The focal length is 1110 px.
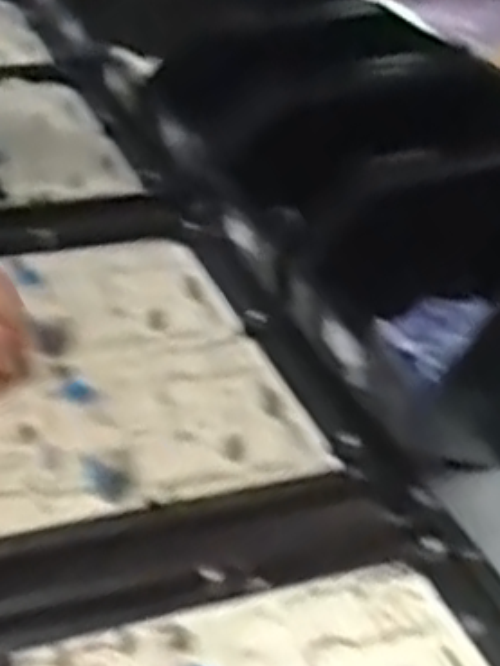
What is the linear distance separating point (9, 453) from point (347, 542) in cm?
19.2

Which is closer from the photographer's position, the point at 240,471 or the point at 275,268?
the point at 240,471

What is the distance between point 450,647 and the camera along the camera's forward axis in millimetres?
518

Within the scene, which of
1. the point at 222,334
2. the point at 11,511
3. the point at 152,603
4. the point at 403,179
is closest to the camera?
the point at 152,603

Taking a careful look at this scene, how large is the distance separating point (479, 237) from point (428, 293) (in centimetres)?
4.8

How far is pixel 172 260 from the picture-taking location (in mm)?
852

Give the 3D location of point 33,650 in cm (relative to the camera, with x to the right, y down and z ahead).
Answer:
(-9.4, 13.8, 50.0)

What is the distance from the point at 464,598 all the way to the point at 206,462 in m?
0.16

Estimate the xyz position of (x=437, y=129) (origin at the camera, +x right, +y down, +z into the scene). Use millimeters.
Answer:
(131, -142, 763)

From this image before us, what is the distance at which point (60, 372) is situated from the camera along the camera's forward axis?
0.71 m

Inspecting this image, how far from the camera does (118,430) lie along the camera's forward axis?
0.65 m

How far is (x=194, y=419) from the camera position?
0.66 meters

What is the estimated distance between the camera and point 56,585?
0.53m

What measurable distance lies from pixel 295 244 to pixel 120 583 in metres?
0.26

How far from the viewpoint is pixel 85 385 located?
0.68m

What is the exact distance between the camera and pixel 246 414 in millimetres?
671

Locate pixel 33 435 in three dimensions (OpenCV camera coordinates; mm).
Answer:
(-123, 58, 638)

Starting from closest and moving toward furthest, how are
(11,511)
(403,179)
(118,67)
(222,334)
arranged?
(11,511) → (403,179) → (222,334) → (118,67)

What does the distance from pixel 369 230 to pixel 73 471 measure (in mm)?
229

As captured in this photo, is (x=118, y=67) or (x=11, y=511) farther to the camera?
(x=118, y=67)

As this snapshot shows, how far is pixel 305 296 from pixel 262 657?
0.795 ft

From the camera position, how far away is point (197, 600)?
530mm
